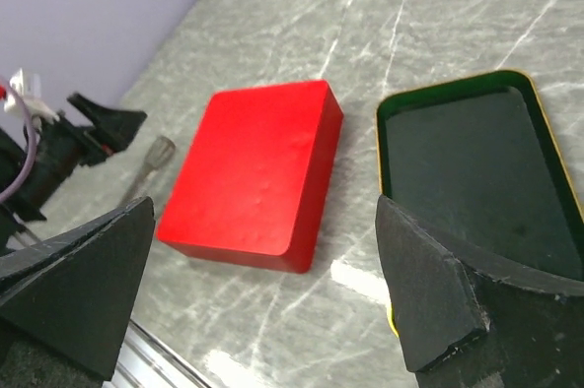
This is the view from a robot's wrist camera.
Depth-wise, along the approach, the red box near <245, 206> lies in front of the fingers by 17.4 cm.
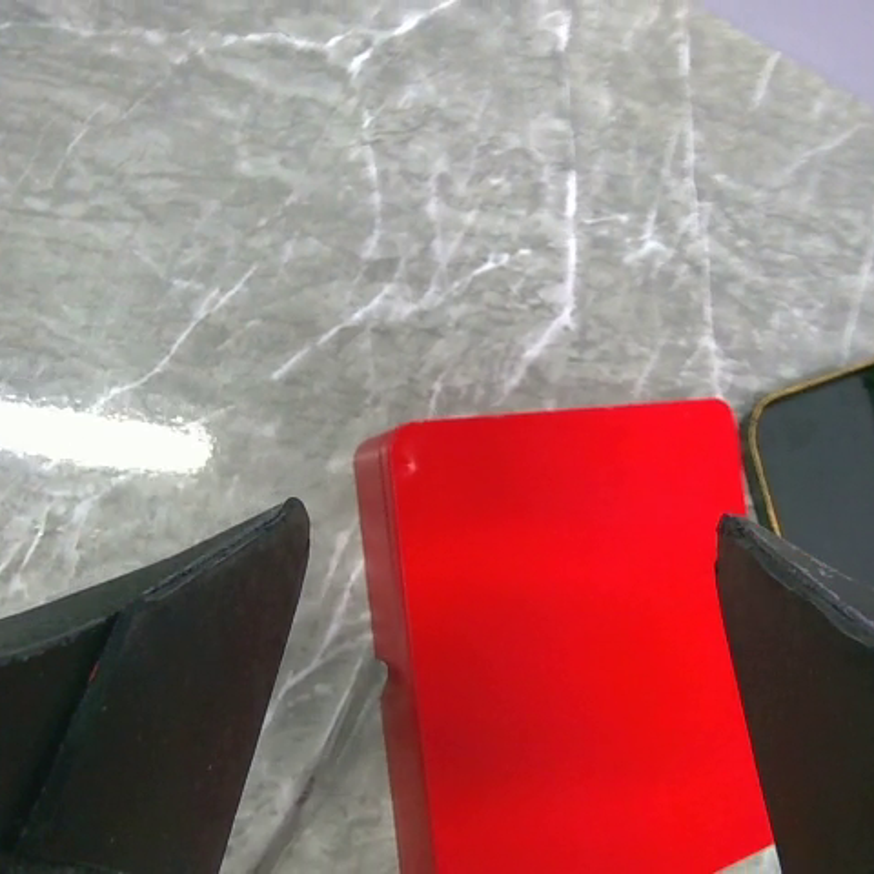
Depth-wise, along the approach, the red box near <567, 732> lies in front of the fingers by 2.5 cm.
